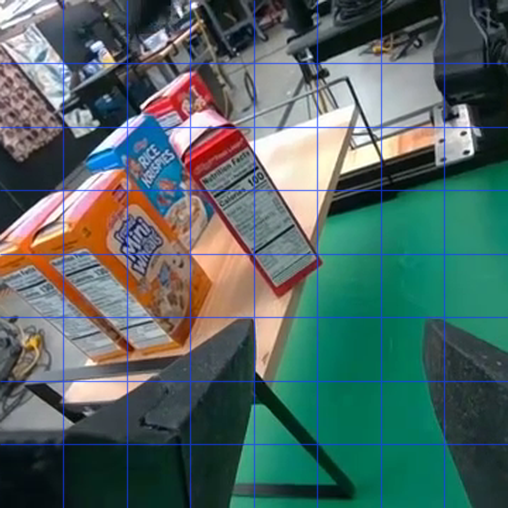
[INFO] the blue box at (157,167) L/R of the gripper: Left.
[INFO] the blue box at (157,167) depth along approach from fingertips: 348 mm.
